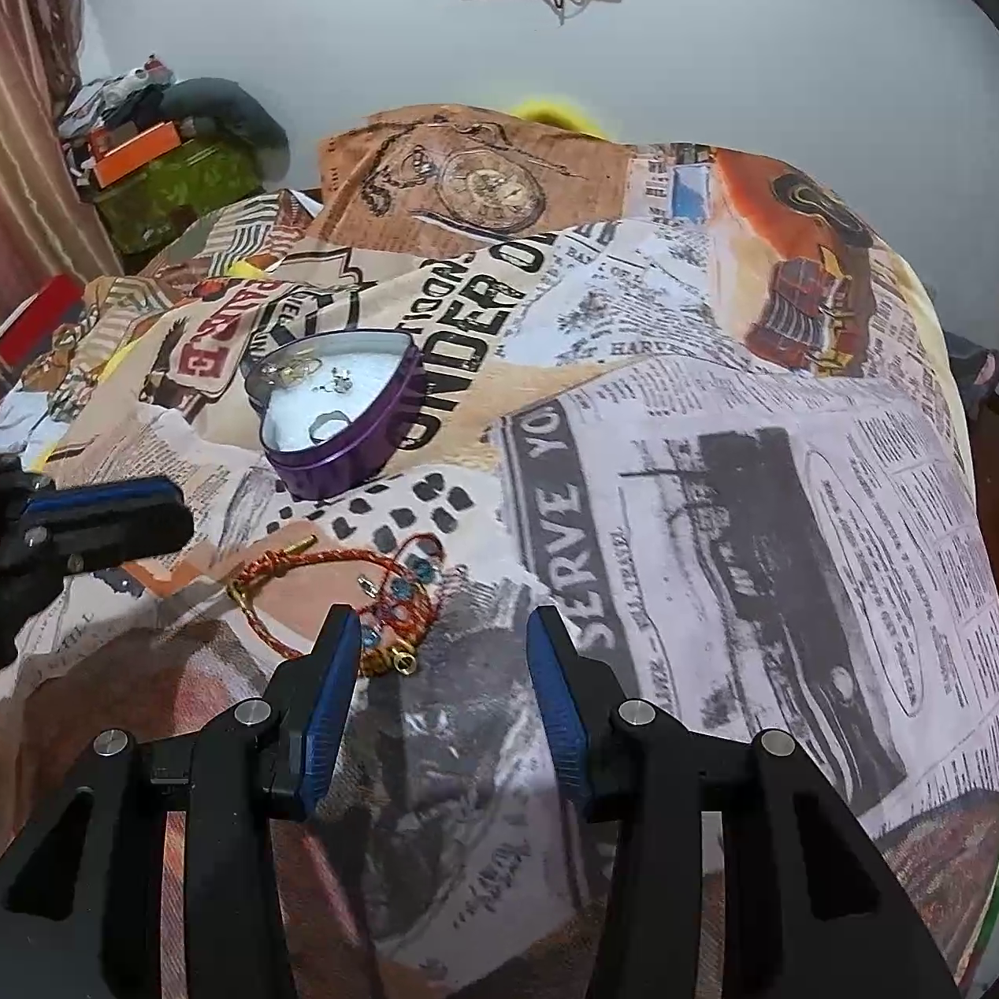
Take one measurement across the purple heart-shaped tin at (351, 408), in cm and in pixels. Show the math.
True size ~ 9.1 cm
Endpoints: (259, 432), (424, 390)
Size in the image = sqrt((424 - 259)**2 + (432 - 390)**2) = 170 px
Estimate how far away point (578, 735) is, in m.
0.074
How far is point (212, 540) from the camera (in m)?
0.229
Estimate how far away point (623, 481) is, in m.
0.175
